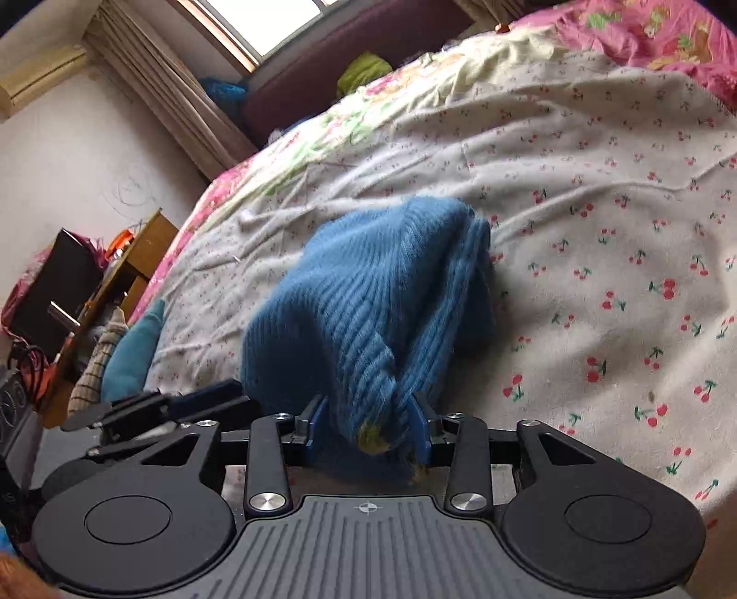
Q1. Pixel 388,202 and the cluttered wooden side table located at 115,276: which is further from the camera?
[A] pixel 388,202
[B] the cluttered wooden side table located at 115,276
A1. B

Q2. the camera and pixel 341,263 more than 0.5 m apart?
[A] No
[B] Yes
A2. A

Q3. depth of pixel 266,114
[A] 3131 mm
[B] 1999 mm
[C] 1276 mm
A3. B

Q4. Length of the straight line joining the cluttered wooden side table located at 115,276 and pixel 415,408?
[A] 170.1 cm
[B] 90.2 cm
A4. A

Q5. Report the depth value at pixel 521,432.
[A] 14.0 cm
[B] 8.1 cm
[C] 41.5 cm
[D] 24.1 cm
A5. B

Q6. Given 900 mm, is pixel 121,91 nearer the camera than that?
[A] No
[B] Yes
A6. A

